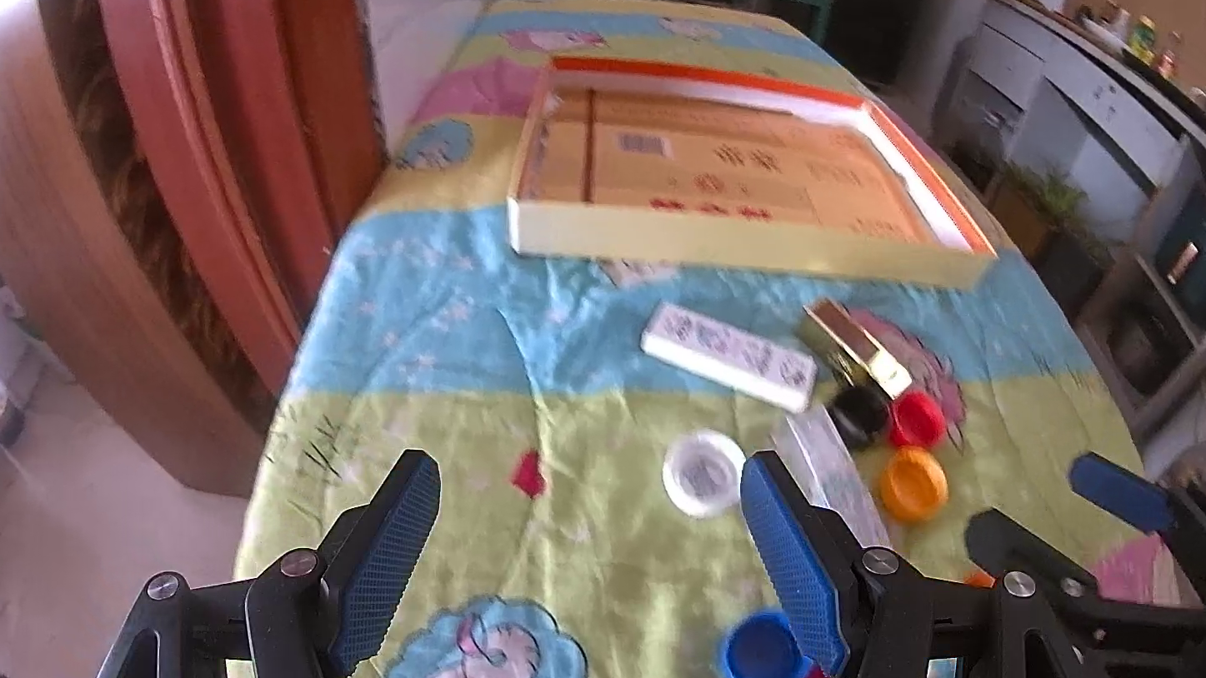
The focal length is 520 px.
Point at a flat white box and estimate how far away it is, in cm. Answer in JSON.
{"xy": [727, 356], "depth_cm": 21.7}
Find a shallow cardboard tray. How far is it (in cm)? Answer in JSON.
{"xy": [738, 247], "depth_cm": 25.7}
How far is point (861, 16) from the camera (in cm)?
181.9
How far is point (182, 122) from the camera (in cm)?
20.5
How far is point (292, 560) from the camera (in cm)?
6.8
